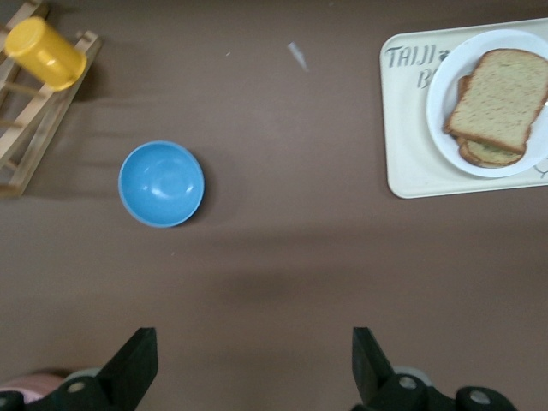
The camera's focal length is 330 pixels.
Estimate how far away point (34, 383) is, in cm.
56.6
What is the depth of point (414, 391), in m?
0.099
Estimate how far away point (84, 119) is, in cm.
56.8
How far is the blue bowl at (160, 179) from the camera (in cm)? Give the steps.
Physical size ~ 13.9 cm
Edges: (161, 141), (161, 227)
Size in pixels = 227 - 141 = 86 px
Distance from the camera = focal length * physical size / size in pixels = 330 * 13.9 / 86 = 53.3 cm
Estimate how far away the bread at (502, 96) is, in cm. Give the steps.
Physical size ~ 14.4 cm
Edges: (483, 142), (521, 51)
Size in pixels = sqrt((521 - 483)**2 + (142 - 51)**2) = 99 px
Distance from the camera = focal length * physical size / size in pixels = 330 * 14.4 / 99 = 48.0 cm
